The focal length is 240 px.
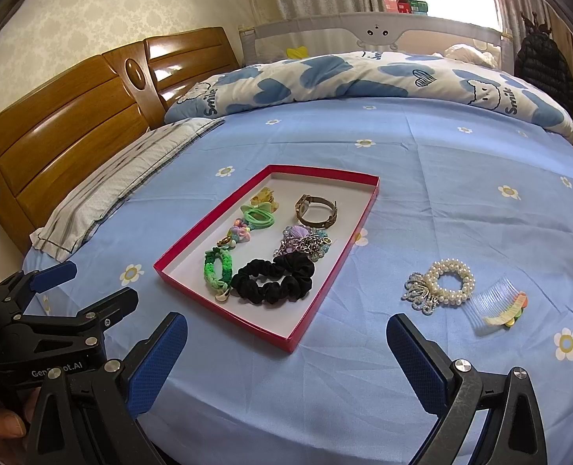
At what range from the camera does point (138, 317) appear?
25.1 centimetres

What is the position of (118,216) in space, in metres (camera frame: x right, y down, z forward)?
(-0.413, -0.046, 0.494)

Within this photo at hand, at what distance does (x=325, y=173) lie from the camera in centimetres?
40.3

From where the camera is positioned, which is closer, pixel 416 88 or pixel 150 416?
pixel 150 416

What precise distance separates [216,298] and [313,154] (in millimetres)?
368

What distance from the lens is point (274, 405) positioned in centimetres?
16.1

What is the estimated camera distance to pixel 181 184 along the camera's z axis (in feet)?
1.727

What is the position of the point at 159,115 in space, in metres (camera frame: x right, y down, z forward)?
(-0.639, -0.600, 1.000)

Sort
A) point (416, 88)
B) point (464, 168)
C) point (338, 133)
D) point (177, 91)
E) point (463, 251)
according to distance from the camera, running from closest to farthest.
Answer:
point (463, 251) < point (464, 168) < point (338, 133) < point (416, 88) < point (177, 91)

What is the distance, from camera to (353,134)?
547 millimetres

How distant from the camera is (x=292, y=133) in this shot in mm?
611

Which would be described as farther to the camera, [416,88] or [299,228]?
[416,88]

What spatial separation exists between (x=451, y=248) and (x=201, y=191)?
1.495ft

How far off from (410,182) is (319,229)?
7.47 inches

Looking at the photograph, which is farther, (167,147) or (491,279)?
(167,147)

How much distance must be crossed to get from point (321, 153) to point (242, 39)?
1.616 m

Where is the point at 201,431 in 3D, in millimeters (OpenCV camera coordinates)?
(-73, 169, 145)

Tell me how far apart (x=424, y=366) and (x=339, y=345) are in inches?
5.38

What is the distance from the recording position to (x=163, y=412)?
0.158m

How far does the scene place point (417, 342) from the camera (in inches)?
3.08

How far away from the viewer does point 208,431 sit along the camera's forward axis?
145mm

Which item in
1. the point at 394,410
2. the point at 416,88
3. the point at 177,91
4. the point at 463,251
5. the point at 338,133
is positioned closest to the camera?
the point at 394,410
